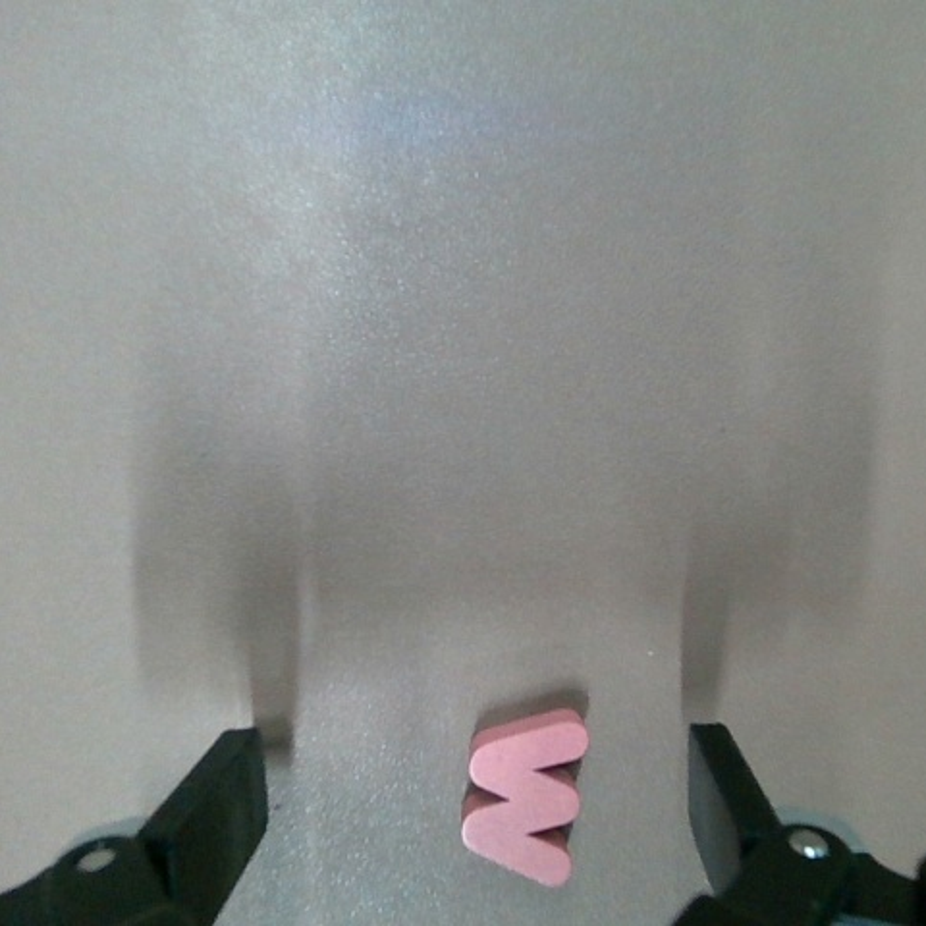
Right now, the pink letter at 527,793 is 0.7 in from the gripper tips.
